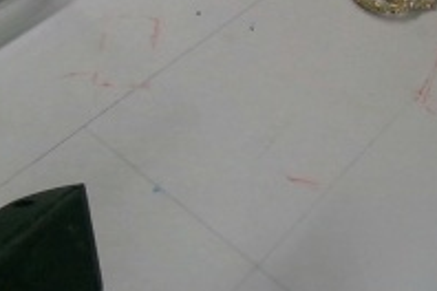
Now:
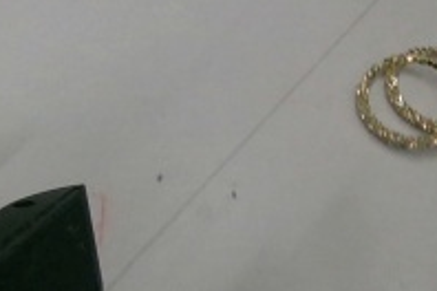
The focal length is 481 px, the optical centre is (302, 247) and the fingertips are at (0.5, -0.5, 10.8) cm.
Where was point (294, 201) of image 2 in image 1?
[295, 37]
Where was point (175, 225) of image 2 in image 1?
[207, 42]
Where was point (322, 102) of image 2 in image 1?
out of view
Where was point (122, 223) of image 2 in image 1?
[169, 37]
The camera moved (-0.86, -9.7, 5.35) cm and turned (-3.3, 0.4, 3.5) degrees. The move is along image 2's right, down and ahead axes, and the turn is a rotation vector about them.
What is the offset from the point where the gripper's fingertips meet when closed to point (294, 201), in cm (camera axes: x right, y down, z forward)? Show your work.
Same point in image 1: (295, 37)
Lens distortion: small
Without the rotation = (295, 37) rotated by (3.3, -0.4, -3.5) degrees = (277, 4)
Shift in y = 4 - 201 = -197 px
Pixels from centre = 4 - 247 = -243 px
Depth = (focal length · move down - pixels from centre · move ahead) / shift = (481 · (-9.7) - (-243) · 5.35) / (-197) = (-4665.7 - (-1300.05)) / (-197) = -3365.65 / (-197) = 17.1 cm
Right of the camera = (x - centre x) · depth / focal length = (294 - 302) · 17.1 / 481 = -0.3 cm
Down from the camera = (y - centre y) · depth / focal length = (201 - 247) · 17.1 / 481 = -1.6 cm
Offset = (right, down, depth) - fingertips = (-0.3, -1.6, 17.1) - (0.5, -0.5, 10.8) = (-0.8, -1.1, 6.3) cm
If I closed now, would that point be between the fingertips? no
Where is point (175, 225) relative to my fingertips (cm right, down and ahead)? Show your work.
Same point in image 1: (207, 42)
Lens distortion: small
Without the rotation = (207, 42) rotated by (3.3, -0.4, -3.5) degrees = (187, 15)
Shift in y = 15 - 225 = -210 px
Pixels from centre = 15 - 247 = -232 px
Depth = (focal length · move down - pixels from centre · move ahead) / shift = (481 · (-9.7) - (-232) · 5.35) / (-210) = (-4665.7 - (-1241.2)) / (-210) = -3424.5 / (-210) = 16.3 cm
Right of the camera = (x - centre x) · depth / focal length = (175 - 302) · 16.3 / 481 = -4.3 cm
Down from the camera = (y - centre y) · depth / focal length = (225 - 247) · 16.3 / 481 = -0.7 cm
Offset = (right, down, depth) - fingertips = (-4.3, -0.7, 16.3) - (0.5, -0.5, 10.8) = (-4.8, -0.2, 5.5) cm
If I closed now, would that point be between the fingertips? no
